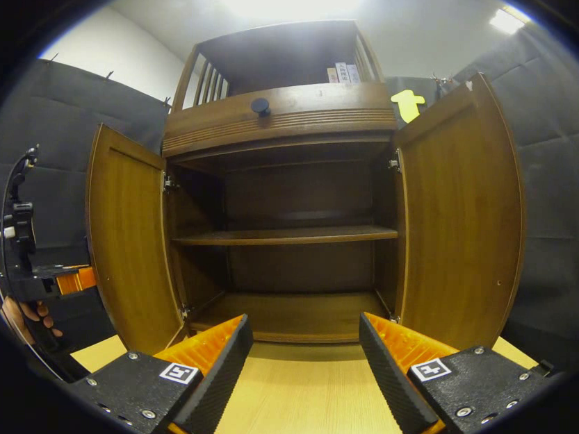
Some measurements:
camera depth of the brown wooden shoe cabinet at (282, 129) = 42.4 cm
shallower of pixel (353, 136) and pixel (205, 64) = pixel (353, 136)
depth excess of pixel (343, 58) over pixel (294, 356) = 15.5 cm
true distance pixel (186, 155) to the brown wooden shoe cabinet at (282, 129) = 23.5 cm
